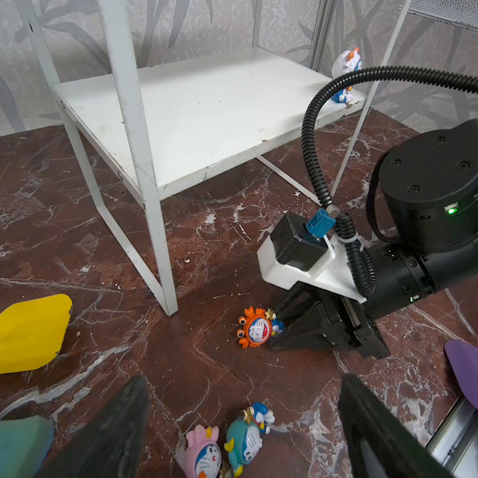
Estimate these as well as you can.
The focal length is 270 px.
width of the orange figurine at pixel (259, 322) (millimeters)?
46
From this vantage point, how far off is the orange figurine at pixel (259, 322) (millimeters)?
276
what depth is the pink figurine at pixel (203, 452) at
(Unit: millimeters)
208
